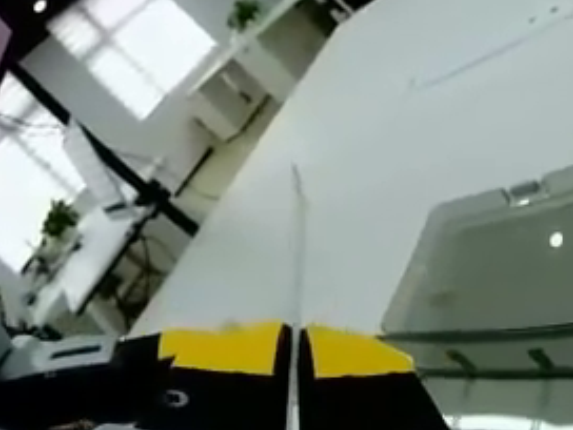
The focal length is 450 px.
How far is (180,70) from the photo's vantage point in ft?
16.30

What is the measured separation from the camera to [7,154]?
402.9 cm

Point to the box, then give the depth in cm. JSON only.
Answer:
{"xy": [525, 348], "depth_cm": 20.4}

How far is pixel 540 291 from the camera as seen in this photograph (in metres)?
0.22

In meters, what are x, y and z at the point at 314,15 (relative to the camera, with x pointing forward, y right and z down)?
(3.976, 0.274, -1.902)

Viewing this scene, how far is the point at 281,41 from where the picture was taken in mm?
3759

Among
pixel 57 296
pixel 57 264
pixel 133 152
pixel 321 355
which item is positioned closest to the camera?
pixel 321 355

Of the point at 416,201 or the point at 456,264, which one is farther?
the point at 416,201

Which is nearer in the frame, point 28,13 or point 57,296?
point 57,296

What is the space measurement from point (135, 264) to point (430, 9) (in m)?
3.15

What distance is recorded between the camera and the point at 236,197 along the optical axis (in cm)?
85.2

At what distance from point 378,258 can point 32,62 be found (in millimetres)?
5096

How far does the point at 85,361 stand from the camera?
169 mm

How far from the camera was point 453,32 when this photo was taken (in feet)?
1.92

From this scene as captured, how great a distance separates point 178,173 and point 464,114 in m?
4.68

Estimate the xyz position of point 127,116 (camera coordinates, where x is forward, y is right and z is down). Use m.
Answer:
(4.670, -1.783, -1.041)

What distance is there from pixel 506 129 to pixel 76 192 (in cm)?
466.5

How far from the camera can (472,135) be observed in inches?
15.89
